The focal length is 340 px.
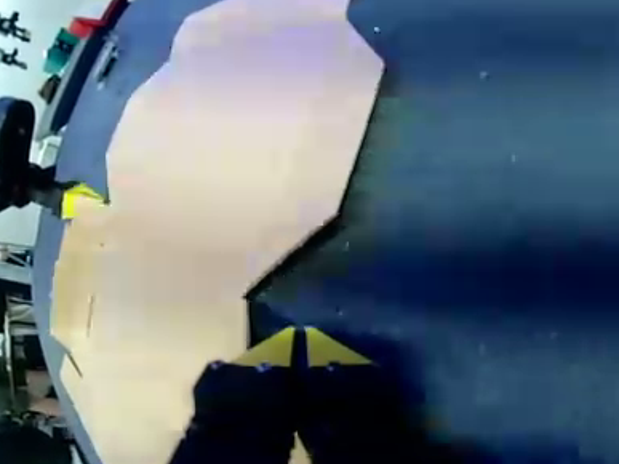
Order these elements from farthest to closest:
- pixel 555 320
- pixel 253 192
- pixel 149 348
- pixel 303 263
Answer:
pixel 149 348 → pixel 253 192 → pixel 303 263 → pixel 555 320

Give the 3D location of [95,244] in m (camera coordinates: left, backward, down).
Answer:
(0.200, -0.269, 0.016)

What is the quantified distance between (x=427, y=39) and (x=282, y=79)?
0.075 metres

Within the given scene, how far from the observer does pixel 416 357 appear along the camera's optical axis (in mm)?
97

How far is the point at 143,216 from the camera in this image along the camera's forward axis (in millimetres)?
213

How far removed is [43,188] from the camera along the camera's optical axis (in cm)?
24.9

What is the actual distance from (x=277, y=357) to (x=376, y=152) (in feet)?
0.256

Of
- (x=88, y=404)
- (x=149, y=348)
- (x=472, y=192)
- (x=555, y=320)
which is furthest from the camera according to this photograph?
(x=88, y=404)

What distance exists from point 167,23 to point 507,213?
15.37 inches

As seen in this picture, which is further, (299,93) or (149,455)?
(149,455)

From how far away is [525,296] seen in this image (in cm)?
8.1

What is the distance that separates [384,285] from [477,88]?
75 mm

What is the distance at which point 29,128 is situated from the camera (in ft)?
0.801

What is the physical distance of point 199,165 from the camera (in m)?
0.182

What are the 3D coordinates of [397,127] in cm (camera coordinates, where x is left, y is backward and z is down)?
(-3.2, -11.5, -3.8)

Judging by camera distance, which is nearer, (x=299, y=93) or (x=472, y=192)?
(x=472, y=192)

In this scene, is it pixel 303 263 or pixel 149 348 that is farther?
pixel 149 348

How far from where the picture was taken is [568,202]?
0.077 m

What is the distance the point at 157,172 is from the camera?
21.2 cm

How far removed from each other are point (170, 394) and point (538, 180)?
0.199 metres

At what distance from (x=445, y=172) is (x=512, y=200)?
0.025 metres

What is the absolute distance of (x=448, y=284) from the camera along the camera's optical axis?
0.095 m

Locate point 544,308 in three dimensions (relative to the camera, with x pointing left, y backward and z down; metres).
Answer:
(-0.067, -0.076, 0.023)
